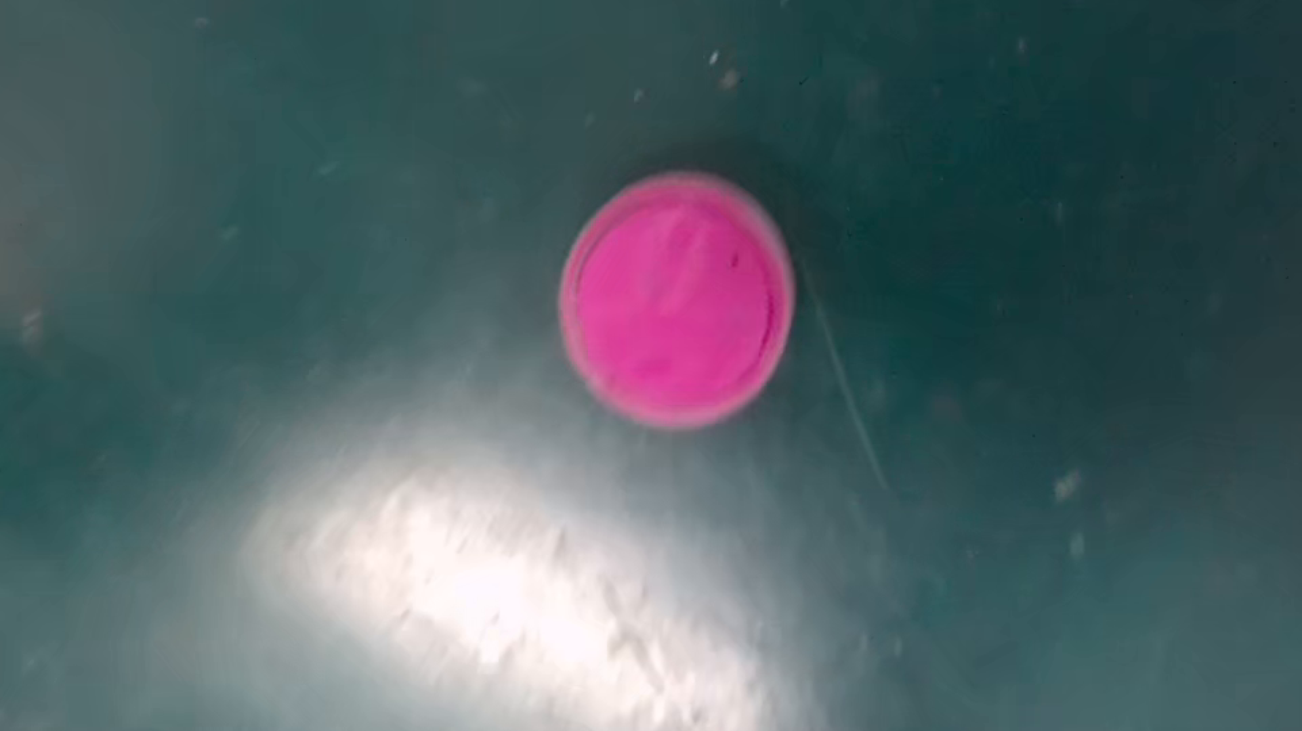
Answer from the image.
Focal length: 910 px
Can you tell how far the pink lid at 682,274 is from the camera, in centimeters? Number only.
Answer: 12.7
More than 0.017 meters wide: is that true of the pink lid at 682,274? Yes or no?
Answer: Yes
